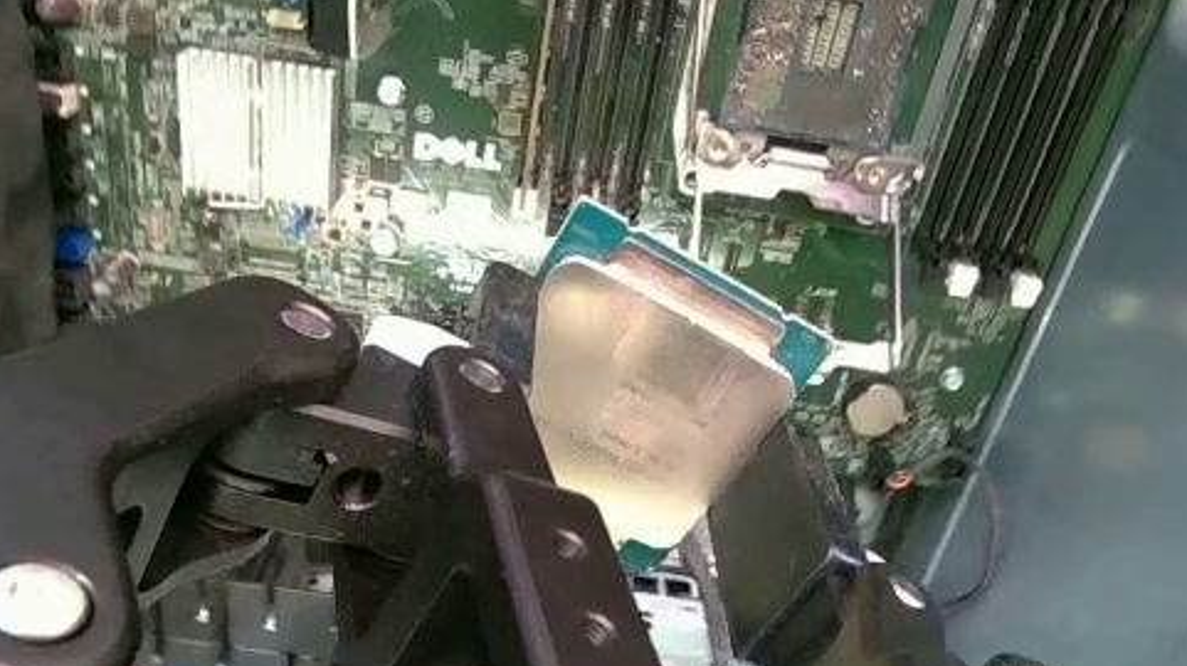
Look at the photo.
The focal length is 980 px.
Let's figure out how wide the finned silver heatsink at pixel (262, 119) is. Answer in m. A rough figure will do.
0.05 m
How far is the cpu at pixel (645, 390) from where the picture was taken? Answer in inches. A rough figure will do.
6 in
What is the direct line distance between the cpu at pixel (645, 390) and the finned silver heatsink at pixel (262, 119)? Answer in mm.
190 mm
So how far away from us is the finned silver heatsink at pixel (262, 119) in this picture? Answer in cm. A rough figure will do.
28 cm
